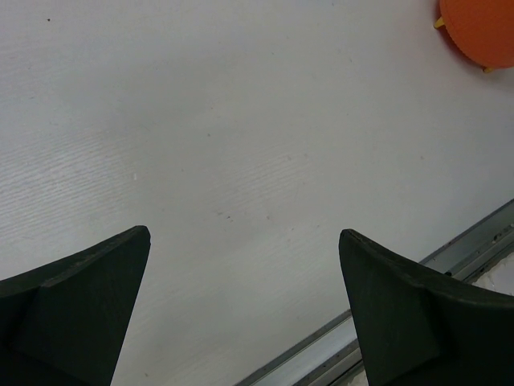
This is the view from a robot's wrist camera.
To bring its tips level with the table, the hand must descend 11 centimeters.
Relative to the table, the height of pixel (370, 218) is 0 centimeters.
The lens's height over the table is 26 centimeters.
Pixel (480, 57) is 2 centimeters above the table.
